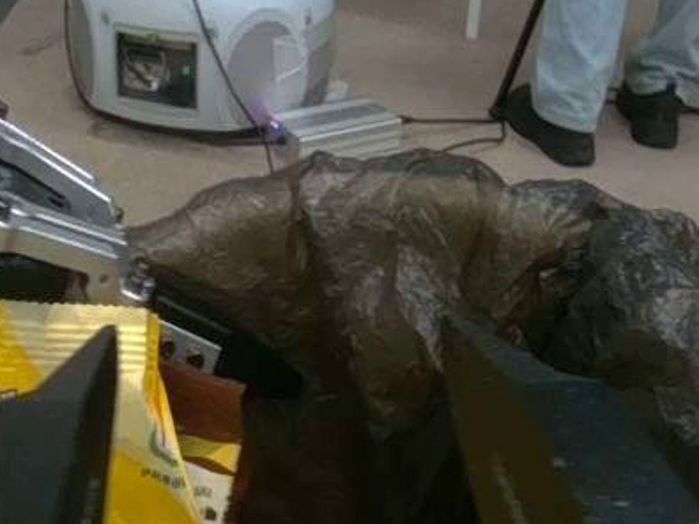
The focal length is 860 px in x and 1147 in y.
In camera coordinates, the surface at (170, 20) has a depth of 1.53m.
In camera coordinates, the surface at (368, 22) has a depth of 2.24m.
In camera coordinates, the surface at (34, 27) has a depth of 2.00m.
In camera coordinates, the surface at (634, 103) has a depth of 1.84m.
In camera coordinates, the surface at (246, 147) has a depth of 1.61m.
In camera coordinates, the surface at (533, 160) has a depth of 1.69m.
